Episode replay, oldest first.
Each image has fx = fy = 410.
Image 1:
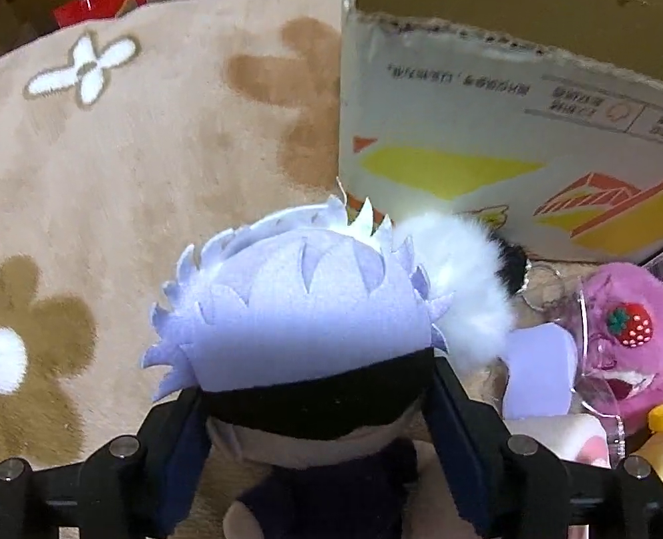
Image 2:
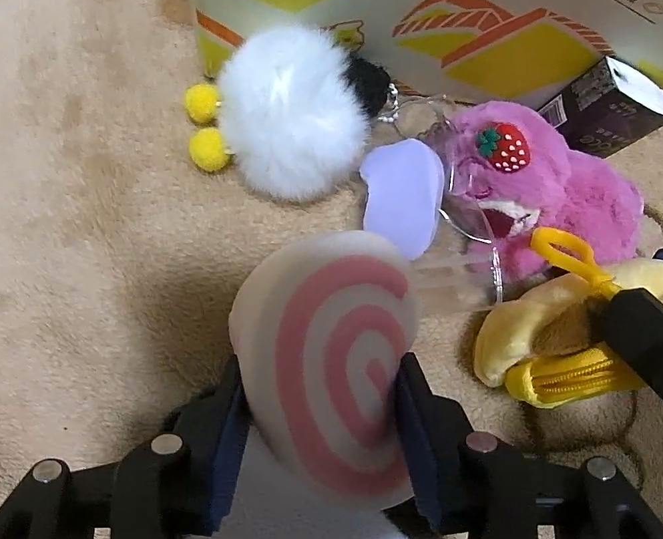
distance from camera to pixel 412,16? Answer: The range from the camera to pixel 412,16 is 12.1 centimeters.
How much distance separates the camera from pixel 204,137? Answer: The range from the camera to pixel 204,137 is 14.2 centimeters.
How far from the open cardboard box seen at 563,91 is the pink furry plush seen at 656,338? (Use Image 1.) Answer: The vector from the pink furry plush seen at 656,338 to the open cardboard box seen at 563,91 has a length of 10.1 centimeters.
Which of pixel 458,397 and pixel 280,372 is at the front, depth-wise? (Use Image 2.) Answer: Of pixel 458,397 and pixel 280,372, nearest the camera position is pixel 280,372.
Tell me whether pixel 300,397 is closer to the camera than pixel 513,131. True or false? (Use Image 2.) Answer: True
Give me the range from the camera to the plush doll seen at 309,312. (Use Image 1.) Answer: Looking through the camera, the plush doll seen at 309,312 is about 9.1 centimeters away.
